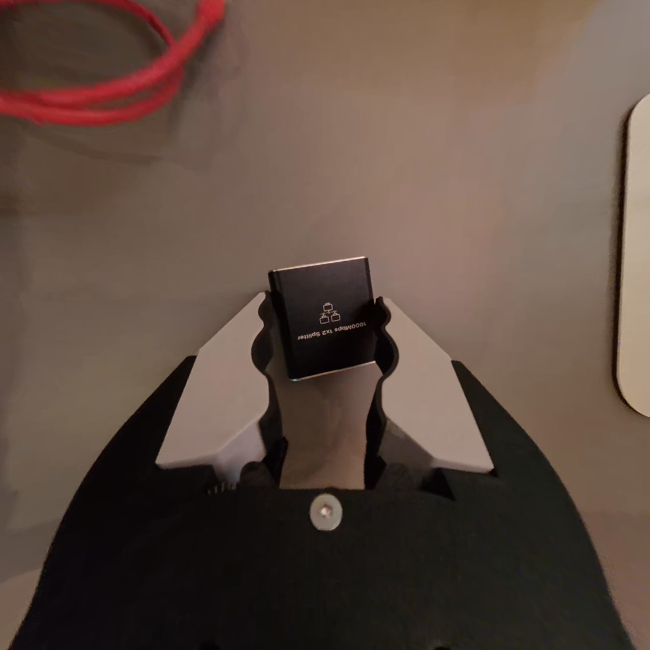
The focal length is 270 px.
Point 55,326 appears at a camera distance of 6.5 inches.
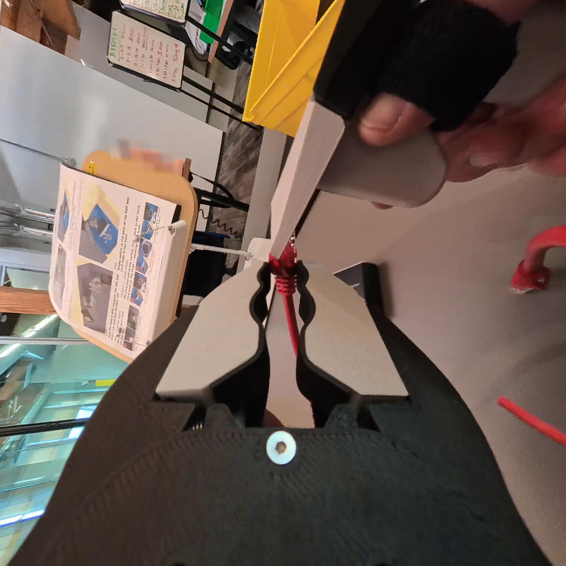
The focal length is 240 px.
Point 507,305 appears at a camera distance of 6.0 inches.
